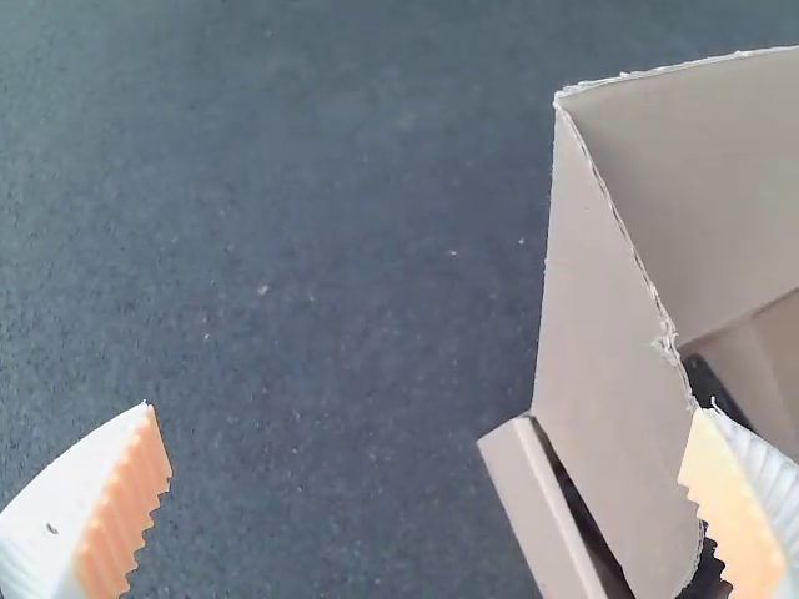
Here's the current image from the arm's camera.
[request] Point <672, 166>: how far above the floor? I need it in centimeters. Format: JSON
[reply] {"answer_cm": 16.3}
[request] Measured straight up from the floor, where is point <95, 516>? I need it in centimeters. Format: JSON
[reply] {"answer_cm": 21.6}
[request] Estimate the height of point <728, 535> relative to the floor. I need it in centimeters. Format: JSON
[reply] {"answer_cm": 21.3}
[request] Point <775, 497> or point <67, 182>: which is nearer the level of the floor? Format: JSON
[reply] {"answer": "point <67, 182>"}
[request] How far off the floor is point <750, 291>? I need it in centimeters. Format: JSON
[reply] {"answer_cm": 9.9}
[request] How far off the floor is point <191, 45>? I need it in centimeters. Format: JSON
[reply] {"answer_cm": 0.0}
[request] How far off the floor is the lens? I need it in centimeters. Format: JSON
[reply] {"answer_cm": 31.7}
